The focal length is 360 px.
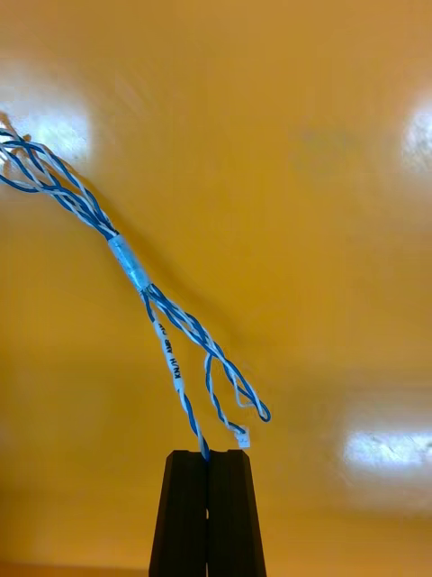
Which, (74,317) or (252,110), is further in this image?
(74,317)

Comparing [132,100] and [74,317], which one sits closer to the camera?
[132,100]

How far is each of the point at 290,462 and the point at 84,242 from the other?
12.5 cm

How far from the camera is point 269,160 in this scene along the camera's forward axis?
0.119 m

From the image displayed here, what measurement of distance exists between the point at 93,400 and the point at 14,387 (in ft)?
0.111

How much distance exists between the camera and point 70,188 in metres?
0.124

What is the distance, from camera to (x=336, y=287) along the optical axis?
0.130 meters

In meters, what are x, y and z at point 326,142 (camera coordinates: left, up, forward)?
(-0.039, 0.048, 0.116)

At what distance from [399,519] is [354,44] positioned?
0.193m

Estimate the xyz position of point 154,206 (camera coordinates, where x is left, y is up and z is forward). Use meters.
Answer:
(0.019, 0.028, 0.125)

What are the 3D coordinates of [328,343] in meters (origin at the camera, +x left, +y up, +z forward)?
(-0.046, -0.021, 0.137)

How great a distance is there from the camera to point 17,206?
0.126 metres

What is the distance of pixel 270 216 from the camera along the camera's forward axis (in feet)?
0.407

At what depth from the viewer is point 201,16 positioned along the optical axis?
0.353 ft

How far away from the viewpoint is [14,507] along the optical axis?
170 mm

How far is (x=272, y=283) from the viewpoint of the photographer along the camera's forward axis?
0.429 feet

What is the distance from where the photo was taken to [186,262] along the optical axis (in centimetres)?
13.0

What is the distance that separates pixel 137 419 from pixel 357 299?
0.335ft

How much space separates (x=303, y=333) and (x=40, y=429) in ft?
0.397

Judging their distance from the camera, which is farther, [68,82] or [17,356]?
[17,356]

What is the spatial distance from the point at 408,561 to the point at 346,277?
147 millimetres
